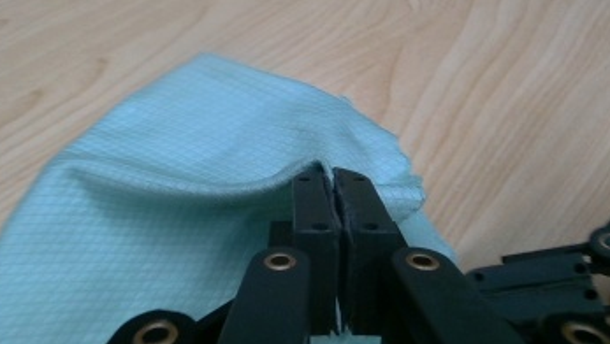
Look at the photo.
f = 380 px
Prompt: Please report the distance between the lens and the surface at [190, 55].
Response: ~19.6 centimeters

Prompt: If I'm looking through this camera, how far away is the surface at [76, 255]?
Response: ~12.0 centimeters

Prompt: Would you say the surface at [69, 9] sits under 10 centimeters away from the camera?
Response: nope

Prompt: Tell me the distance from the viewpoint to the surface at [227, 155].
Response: ~16.1 centimeters

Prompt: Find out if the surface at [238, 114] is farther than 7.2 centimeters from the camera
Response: yep

